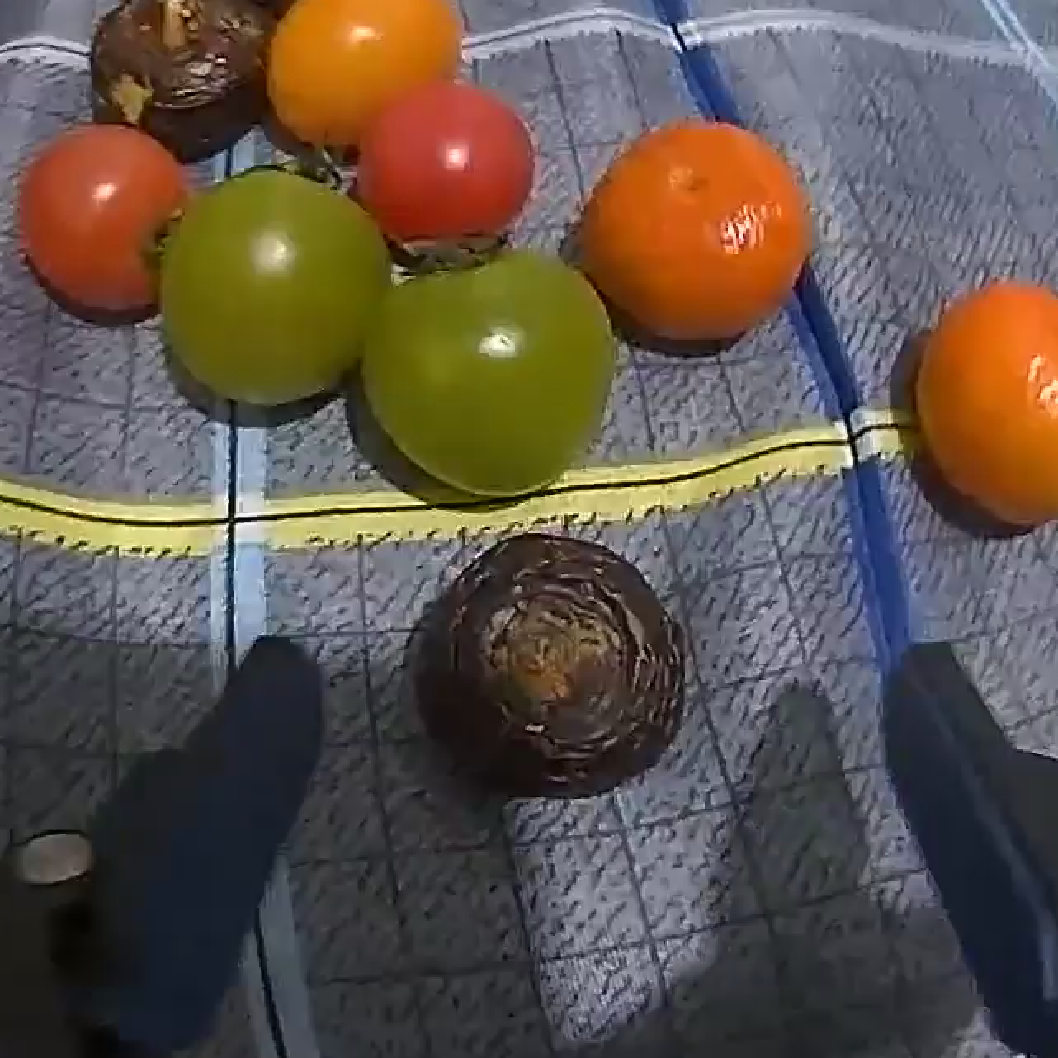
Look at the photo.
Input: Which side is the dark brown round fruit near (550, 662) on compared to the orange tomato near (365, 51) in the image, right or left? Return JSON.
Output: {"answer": "right"}
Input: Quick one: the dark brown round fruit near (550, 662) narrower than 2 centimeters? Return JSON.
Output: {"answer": false}
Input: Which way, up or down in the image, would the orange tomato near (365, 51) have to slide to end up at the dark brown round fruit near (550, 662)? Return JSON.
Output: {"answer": "down"}
